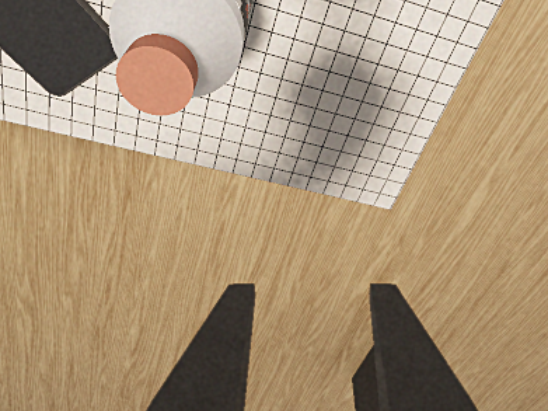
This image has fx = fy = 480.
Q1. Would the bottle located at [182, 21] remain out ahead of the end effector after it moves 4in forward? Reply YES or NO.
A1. YES

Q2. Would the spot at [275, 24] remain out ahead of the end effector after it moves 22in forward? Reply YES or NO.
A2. NO

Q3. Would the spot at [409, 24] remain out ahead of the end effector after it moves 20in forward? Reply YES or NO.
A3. NO

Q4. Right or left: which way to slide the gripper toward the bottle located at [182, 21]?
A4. left

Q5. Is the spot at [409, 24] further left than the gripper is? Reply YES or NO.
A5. NO

